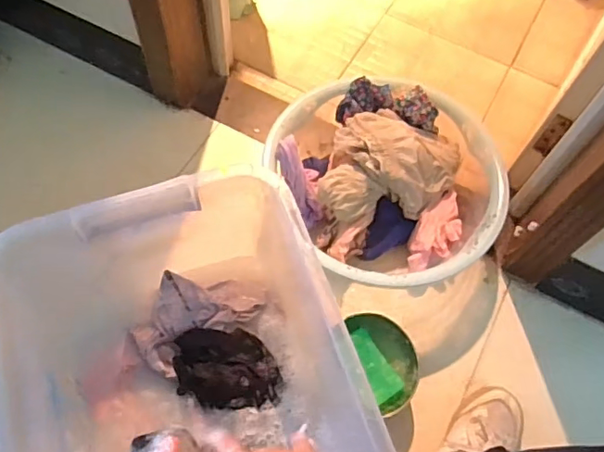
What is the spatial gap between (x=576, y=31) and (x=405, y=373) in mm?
842

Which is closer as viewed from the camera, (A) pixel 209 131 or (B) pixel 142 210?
(B) pixel 142 210

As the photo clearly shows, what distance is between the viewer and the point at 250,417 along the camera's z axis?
0.688m

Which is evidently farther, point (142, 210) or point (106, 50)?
point (106, 50)

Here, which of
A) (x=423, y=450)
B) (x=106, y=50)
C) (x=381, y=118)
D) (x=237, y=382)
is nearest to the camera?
(x=237, y=382)

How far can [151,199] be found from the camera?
621mm

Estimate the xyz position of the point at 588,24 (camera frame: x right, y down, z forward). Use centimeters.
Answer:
(60.4, -42.4, 113.6)

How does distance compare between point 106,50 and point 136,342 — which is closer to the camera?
point 136,342

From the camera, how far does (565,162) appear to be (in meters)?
0.785

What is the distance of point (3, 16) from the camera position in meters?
1.022

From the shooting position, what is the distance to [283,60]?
3.673 feet

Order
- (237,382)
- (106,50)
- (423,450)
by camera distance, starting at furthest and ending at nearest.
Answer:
(106,50), (423,450), (237,382)

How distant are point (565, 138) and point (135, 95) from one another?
773 millimetres

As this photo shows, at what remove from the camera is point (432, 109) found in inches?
35.00

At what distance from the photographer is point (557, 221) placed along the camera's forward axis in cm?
74.5

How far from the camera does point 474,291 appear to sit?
2.932 ft

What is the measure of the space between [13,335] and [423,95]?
0.682 meters

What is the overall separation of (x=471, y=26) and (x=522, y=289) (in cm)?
63.8

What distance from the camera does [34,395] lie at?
1.841 ft

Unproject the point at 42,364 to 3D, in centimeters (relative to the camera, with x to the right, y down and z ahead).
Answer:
(-28.9, 15.4, 60.1)

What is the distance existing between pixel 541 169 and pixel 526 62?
0.385 m

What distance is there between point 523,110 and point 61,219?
899mm

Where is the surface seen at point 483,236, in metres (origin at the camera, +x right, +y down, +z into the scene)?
(0.269, 0.016, 0.803)
